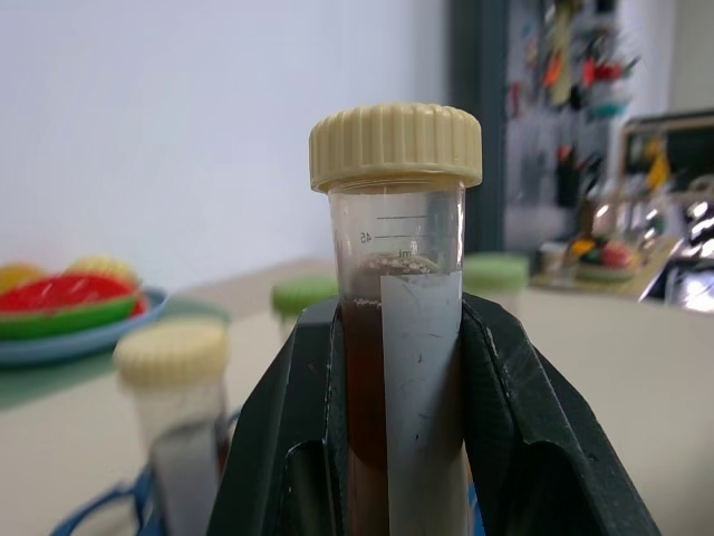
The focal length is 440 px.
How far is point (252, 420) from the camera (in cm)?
6.2
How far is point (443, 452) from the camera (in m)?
0.08
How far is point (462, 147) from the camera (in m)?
0.08
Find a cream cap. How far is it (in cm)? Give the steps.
Location: (365, 142)
Endpoints: (310, 149), (481, 142)
Span in pixels = √((481 − 310)² + (149 − 142)²) = 171 px
Real span ≈ 3.1 cm
Depth = focal length × real span / span in pixels = 440 × 3.1 / 171 = 8.0 cm
